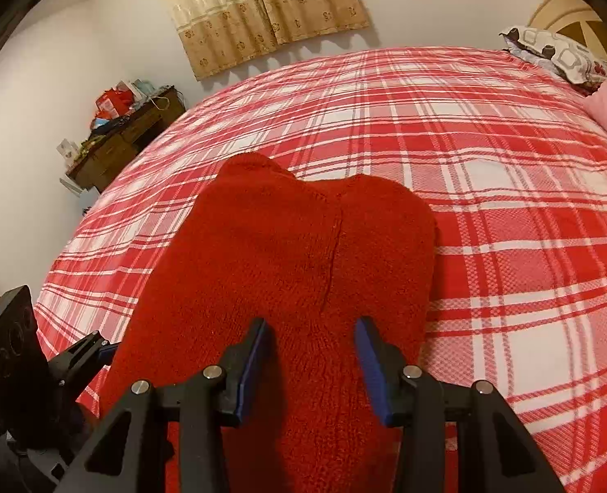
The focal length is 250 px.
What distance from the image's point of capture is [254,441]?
7.9 centimetres

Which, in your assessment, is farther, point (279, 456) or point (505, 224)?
point (505, 224)

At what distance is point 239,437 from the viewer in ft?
0.266

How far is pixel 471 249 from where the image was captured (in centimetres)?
14.0

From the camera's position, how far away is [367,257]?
0.129 metres

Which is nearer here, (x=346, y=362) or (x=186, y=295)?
(x=346, y=362)

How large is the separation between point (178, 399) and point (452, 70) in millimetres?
695

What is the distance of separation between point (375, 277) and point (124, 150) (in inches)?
82.99

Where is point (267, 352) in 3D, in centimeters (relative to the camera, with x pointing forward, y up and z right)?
(10.2, -4.7, -1.6)

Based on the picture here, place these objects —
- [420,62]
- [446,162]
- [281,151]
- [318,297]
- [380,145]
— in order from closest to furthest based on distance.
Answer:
[318,297] < [446,162] < [380,145] < [281,151] < [420,62]

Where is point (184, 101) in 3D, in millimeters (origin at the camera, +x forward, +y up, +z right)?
(1989, 1492, -1207)

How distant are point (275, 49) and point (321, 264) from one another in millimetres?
2059

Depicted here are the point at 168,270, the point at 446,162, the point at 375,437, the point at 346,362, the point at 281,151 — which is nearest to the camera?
the point at 375,437

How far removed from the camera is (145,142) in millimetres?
1768

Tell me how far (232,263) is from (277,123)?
0.323 metres

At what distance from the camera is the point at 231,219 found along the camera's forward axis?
17.0cm

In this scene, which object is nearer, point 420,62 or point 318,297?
point 318,297

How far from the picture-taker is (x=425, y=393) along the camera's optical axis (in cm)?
5.7

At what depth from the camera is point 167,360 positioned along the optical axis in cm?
11.4

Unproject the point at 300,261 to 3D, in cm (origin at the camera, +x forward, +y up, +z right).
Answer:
(13.4, -0.8, -0.2)

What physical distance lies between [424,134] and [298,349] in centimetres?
26.1

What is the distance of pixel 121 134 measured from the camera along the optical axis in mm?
1409

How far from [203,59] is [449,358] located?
8.029 ft
